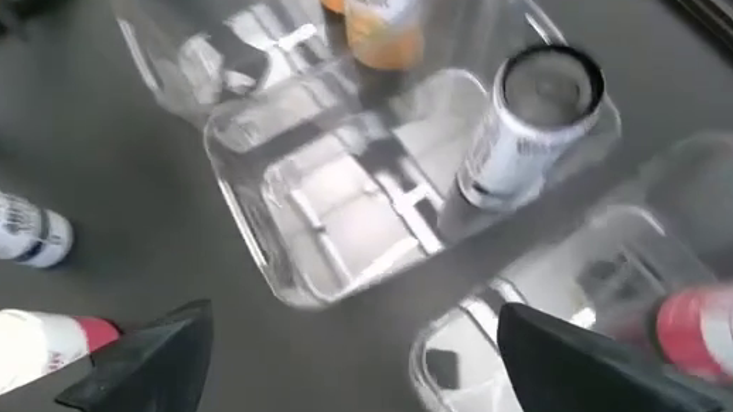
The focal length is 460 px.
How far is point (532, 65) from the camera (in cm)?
26.4
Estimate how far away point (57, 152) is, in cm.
48.7
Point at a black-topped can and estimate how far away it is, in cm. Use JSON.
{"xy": [549, 82], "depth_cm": 26.0}
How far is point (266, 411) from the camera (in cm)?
39.0
